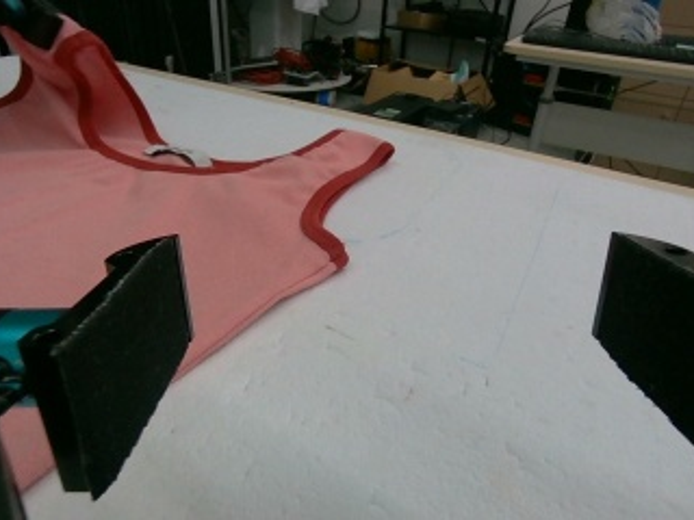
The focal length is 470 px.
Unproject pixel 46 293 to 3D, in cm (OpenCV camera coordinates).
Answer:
(-12.7, 1.4, 19.7)

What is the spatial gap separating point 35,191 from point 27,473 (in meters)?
0.20

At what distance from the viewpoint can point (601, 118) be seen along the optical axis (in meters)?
1.59

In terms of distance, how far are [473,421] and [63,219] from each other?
0.742 feet

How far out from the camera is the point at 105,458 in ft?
0.21

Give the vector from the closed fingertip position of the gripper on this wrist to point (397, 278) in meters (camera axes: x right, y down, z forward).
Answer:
(0.017, 0.003, 0.116)

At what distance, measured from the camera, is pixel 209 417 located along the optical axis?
15.4 centimetres

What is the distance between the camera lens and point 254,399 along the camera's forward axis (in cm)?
16.1

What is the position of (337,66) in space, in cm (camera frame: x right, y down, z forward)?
(-4.8, -98.0, 237.2)

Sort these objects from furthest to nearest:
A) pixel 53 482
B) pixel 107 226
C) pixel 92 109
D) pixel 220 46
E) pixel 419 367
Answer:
pixel 220 46
pixel 92 109
pixel 107 226
pixel 419 367
pixel 53 482

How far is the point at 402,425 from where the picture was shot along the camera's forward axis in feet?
0.51

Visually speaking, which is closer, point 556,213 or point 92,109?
point 556,213

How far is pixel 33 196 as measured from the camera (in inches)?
10.69

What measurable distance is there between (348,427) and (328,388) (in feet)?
0.06

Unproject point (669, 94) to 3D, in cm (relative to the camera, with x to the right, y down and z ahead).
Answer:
(121.4, -62.5, 176.7)

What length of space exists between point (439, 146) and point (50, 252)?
294mm

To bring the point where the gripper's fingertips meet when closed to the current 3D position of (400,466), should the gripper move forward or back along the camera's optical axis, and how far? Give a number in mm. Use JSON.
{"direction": "forward", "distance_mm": 31}

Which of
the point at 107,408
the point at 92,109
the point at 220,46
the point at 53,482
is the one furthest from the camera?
the point at 220,46

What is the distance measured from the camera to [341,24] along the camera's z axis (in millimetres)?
2983

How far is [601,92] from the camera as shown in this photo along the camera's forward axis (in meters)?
1.90

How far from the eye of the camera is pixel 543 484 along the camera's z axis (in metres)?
0.14

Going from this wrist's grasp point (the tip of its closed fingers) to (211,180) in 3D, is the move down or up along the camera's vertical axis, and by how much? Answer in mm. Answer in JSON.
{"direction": "up", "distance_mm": 54}

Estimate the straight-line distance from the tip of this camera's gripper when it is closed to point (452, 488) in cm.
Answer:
7.0

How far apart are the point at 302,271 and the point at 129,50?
6.193 feet

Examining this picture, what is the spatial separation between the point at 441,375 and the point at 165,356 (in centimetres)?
11.7

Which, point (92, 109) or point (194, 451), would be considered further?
point (92, 109)

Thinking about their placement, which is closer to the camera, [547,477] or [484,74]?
[547,477]
